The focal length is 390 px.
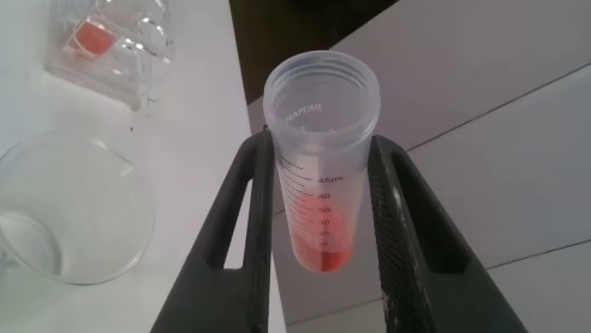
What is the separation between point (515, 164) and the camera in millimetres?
1035

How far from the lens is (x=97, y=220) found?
250mm

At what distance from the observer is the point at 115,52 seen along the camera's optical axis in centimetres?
32.8

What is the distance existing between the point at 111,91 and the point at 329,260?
0.284 m

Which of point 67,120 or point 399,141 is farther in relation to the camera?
point 399,141

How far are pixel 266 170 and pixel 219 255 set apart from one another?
3.3 cm

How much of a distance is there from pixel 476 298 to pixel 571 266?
101.5 cm

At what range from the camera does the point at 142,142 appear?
36.6 cm

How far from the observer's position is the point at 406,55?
1152 mm

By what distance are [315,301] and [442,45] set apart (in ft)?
2.900

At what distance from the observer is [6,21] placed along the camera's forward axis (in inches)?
12.21

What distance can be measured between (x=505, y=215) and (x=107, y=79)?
1.005m

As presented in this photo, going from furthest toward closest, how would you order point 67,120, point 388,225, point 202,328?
1. point 67,120
2. point 388,225
3. point 202,328

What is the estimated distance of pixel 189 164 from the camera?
402mm

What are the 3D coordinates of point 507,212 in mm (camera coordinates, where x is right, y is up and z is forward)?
(551, -119, 1020)

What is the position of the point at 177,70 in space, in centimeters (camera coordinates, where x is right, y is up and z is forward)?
(-13.9, 11.3, 45.4)

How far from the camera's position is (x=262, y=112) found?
1.383 metres

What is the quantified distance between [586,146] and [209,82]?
3.079 ft

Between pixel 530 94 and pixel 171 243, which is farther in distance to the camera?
pixel 530 94

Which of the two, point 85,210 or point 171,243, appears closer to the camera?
point 85,210

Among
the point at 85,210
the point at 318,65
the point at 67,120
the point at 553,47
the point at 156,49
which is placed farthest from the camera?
the point at 553,47

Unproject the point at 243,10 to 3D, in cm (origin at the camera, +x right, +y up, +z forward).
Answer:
(-33.5, 99.5, 247.1)

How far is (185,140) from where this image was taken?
1.355 ft
